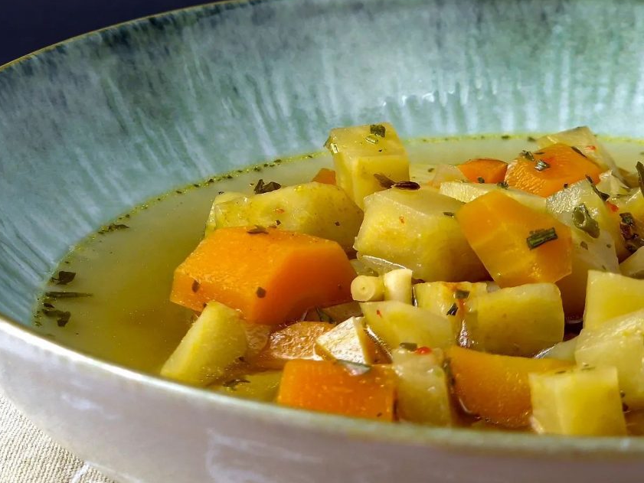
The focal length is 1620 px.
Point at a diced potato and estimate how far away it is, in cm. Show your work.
Position in the image: (292, 211)
Edges: (212, 208), (362, 214)
Apparent size = √((362 - 212)² + (214 - 208)²) = 150 px
Actual size ≈ 2.4 cm
Depth = focal length · actual size / apparent size = 1620 · 2.4 / 150 = 25.9 cm
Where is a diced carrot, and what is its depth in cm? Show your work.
Position in the image: (264, 274)
Edges: (175, 274), (354, 274)
Apparent size = 354 - 175 = 179 px
Actual size ≈ 2.6 cm
Depth = focal length · actual size / apparent size = 1620 · 2.6 / 179 = 23.5 cm
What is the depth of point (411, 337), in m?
0.219
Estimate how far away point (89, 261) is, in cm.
26.2
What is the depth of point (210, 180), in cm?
29.5
